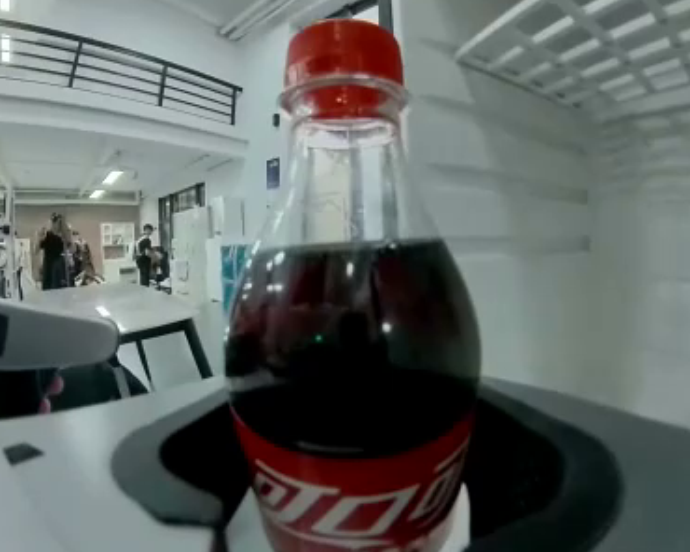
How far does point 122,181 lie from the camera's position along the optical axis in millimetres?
4221

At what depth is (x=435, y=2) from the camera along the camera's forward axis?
0.126 meters

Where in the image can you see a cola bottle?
[349, 381]

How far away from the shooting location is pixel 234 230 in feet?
14.736

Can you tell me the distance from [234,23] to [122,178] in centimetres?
328.9

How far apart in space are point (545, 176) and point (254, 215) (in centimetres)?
456.0

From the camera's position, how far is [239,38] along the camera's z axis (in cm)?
380.8

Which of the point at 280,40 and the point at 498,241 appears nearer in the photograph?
the point at 498,241

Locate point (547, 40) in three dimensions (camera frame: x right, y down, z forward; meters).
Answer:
(0.111, -0.128, 0.100)

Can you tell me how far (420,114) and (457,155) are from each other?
0.106ft

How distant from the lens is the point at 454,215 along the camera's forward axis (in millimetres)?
149

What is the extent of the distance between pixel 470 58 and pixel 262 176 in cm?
449.1

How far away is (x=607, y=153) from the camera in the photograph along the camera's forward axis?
0.175 meters

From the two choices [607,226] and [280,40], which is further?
[280,40]

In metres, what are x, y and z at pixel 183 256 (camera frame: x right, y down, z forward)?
(-2.882, -0.298, 4.707)

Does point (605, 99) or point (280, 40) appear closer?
point (605, 99)

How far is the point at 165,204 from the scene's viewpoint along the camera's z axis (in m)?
4.996

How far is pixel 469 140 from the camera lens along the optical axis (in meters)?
0.146
